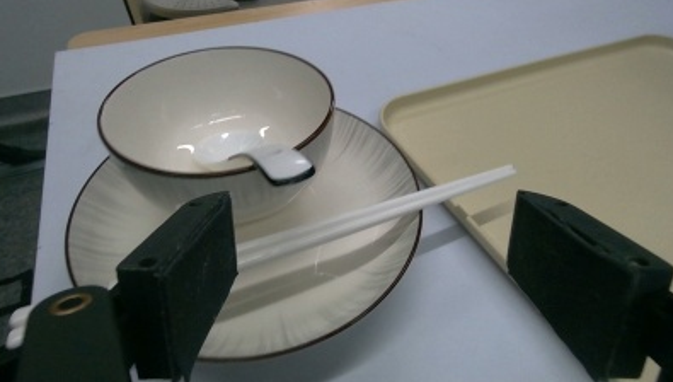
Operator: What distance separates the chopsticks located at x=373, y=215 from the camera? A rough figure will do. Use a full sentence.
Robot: The chopsticks located at x=373, y=215 appears at a camera distance of 0.18 m.
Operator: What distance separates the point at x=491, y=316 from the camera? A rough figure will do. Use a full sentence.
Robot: The point at x=491, y=316 appears at a camera distance of 0.19 m.
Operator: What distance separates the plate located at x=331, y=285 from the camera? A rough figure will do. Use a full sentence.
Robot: The plate located at x=331, y=285 appears at a camera distance of 0.19 m.
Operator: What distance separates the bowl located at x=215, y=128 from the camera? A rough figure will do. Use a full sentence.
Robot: The bowl located at x=215, y=128 appears at a camera distance of 0.23 m.
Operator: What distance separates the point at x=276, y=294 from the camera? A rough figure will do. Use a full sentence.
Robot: The point at x=276, y=294 appears at a camera distance of 0.19 m.
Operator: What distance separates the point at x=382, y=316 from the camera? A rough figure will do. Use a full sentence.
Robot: The point at x=382, y=316 appears at a camera distance of 0.18 m.
